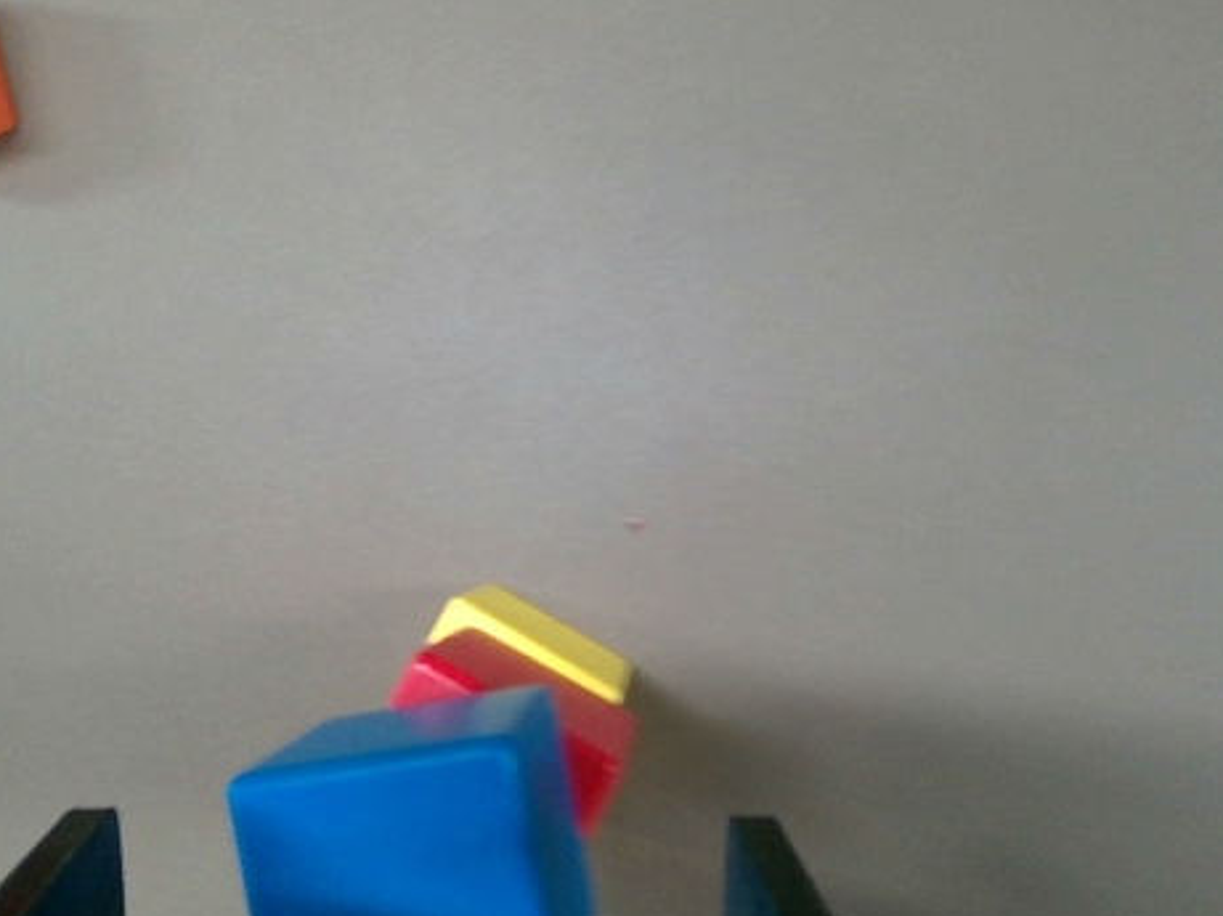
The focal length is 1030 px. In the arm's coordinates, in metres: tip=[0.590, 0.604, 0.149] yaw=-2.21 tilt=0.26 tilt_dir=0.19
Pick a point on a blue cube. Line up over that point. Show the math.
Blue cube: pixel (412, 906)
Where the gripper would land: (435, 842)
Offset right in the picture ≈ -0.003 m
Offset up in the picture ≈ -0.010 m
Picture right, in the arm's axes = (cos(yaw), sin(yaw)) = (cos(-2.21), sin(-2.21)) = (-0.597, -0.803)
Picture up, in the arm's axes = (-sin(yaw), cos(yaw)) = (0.803, -0.597)
Move = offset right × picture right + offset up × picture up = -0.003 × (-0.597, -0.803) + (-0.010) × (0.803, -0.597) = (-0.006, 0.008) m
Goal = tip + move = (0.590, 0.604) + (-0.006, 0.008) = (0.584, 0.612) m
Length of the move = √((-0.006)² + 0.008²) = 0.010 m
Lined up before moving (within 0.02 m)? 0.010 < 0.02, so yes
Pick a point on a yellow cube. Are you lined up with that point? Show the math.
Yellow cube: pixel (537, 638)
Where the gripper would land: (435, 842)
Offset right in the picture ≈ -0.001 m
Offset up in the picture ≈ 0.021 m
Picture right, in the arm's axes = (cos(yaw), sin(yaw)) = (cos(-2.21), sin(-2.21)) = (-0.597, -0.803)
Picture up, in the arm's axes = (-sin(yaw), cos(yaw)) = (0.803, -0.597)
Move = offset right × picture right + offset up × picture up = -0.001 × (-0.597, -0.803) + 0.021 × (0.803, -0.597) = (0.017, -0.012) m
Goal = tip + move = (0.590, 0.604) + (0.017, -0.012) = (0.607, 0.592) m
Length of the move = √(0.017² + (-0.012)²) = 0.021 m
Lined up (within 0.02 m)? 0.021 ≥ 0.02, so no
